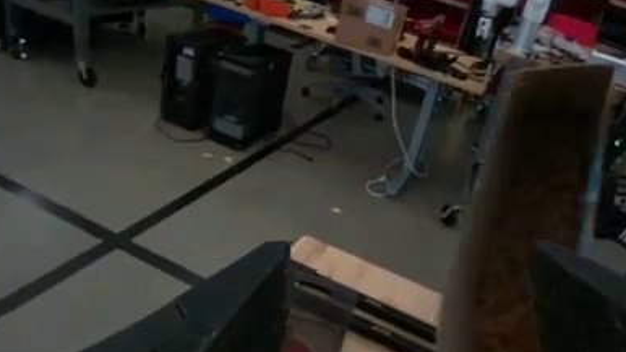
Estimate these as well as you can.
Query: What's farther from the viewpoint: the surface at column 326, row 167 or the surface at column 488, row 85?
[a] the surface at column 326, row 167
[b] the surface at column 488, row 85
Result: a
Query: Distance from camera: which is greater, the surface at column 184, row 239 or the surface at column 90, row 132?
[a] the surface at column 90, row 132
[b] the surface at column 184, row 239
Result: a
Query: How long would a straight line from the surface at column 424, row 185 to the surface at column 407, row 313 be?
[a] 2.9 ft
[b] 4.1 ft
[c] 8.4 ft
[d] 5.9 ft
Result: c
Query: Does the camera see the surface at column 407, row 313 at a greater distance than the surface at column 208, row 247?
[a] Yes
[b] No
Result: b
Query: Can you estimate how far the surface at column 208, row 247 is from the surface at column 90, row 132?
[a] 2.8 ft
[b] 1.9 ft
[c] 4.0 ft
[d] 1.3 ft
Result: c
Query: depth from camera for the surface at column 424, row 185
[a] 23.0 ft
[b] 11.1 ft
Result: b
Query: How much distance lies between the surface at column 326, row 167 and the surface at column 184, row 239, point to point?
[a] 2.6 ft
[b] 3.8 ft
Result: b
